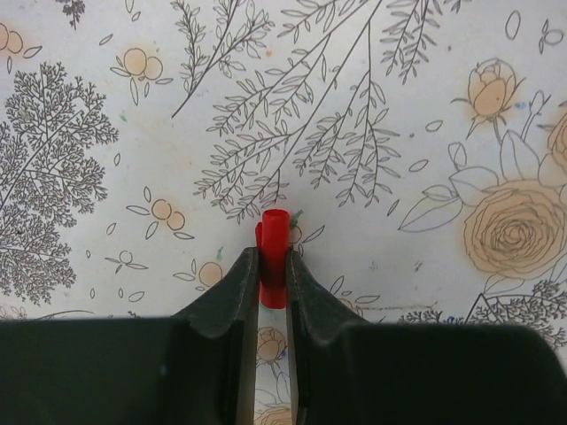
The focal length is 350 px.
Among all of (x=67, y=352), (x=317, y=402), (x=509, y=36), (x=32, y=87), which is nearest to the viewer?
(x=67, y=352)

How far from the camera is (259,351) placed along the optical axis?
0.169 m

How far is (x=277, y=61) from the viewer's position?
0.129m

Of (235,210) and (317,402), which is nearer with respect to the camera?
(317,402)

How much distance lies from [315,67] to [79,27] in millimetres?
94

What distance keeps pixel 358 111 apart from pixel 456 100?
3.5cm

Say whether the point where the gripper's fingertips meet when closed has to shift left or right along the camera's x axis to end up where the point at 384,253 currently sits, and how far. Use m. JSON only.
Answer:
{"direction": "right", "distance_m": 0.047}

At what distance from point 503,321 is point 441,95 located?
0.099m

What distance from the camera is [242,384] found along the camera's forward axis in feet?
0.235

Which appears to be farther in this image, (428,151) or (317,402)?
(428,151)

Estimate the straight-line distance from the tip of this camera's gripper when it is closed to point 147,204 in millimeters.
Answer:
60

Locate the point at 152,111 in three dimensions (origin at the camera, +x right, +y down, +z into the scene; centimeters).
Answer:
(-5.0, -4.3, 14.1)

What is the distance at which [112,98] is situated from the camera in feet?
0.465

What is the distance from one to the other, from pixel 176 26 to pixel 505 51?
0.388 ft

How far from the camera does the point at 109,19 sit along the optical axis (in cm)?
13.3

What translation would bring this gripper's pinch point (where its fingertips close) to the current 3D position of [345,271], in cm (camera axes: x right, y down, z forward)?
(3.1, 0.6, 0.1)

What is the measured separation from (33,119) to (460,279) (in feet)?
0.640

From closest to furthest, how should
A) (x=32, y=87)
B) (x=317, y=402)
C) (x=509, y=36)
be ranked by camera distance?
1. (x=317, y=402)
2. (x=509, y=36)
3. (x=32, y=87)

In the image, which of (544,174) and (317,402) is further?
(544,174)

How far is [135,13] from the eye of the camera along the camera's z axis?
131mm

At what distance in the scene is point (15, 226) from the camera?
166mm

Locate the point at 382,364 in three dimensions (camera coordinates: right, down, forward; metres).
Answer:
(0.010, 0.014, 0.032)

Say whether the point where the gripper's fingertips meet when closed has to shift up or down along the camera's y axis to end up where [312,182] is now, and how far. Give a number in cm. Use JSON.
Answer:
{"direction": "up", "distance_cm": 3.1}

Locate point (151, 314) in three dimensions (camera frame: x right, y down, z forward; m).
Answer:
(-0.061, 0.049, 0.171)

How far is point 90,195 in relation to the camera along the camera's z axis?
6.14 inches

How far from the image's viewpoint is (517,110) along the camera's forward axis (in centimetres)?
12.3

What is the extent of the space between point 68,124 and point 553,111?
0.189 meters
